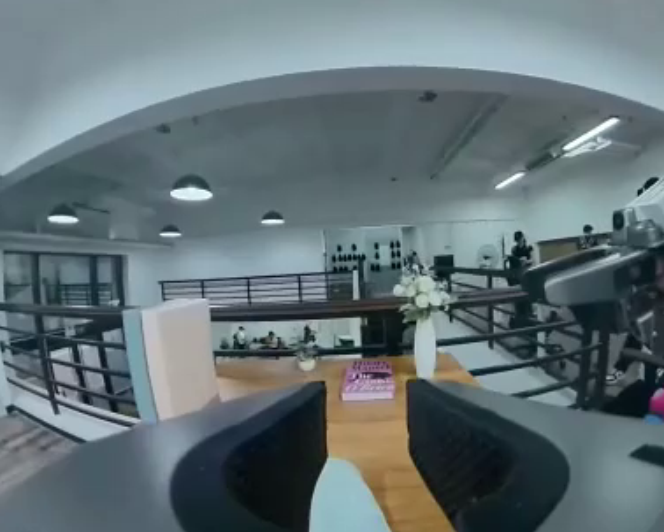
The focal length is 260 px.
camera to the point at (264, 74) longer than camera to the point at (547, 288)?
[A] No [B] Yes
[B]

camera to the point at (582, 337) longer than camera to the point at (188, 130)?
[A] Yes [B] No
[B]

camera to the point at (436, 23) longer than camera to the point at (180, 50)?
[A] No [B] Yes
[A]

From the camera, how far is the point at (243, 53)?
[A] 2.433 m [B] 1.163 m
[B]

Distance of the point at (180, 50) relative to the point at (264, 74)?
[A] 0.998 m [B] 0.667 m
[B]

Can you estimate how far the point at (582, 337) is from the point at (188, 130)?
[A] 10.283 m [B] 2.485 m [C] 5.055 m
[C]

Can you measure the point at (436, 23) to the point at (243, 53)?
[A] 0.494 m [B] 1.061 m [C] 2.278 m [D] 0.230 m
[B]

